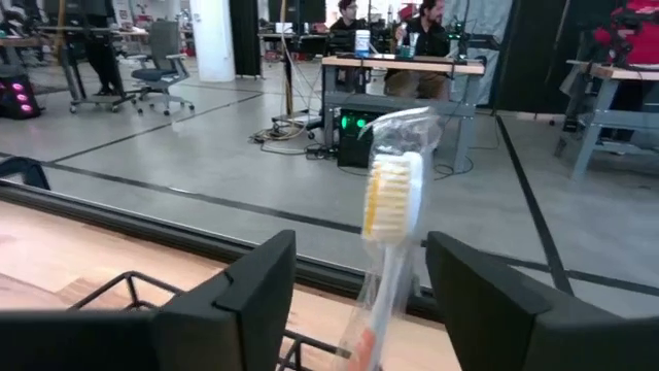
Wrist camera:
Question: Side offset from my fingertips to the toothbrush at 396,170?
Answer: 1.2 cm right

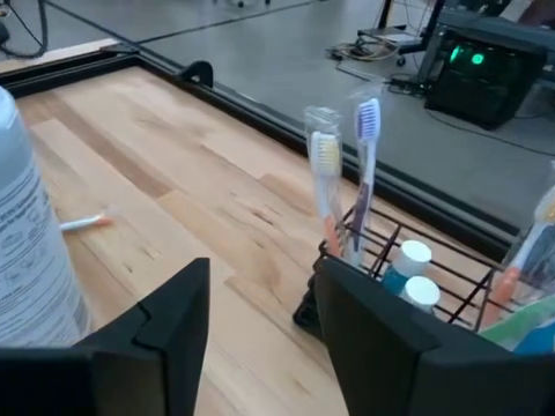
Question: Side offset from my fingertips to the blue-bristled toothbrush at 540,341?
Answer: 17.2 cm right

